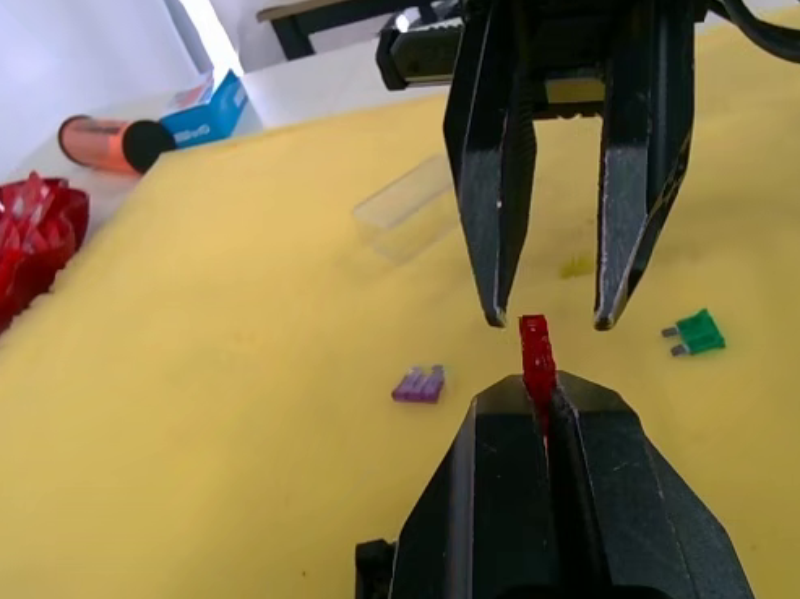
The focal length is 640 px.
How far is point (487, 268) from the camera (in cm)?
11.9
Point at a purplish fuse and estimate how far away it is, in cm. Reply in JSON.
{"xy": [419, 387], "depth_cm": 24.7}
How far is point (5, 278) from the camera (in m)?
0.39
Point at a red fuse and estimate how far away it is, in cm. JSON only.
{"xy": [536, 353], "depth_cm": 9.5}
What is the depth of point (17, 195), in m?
0.49
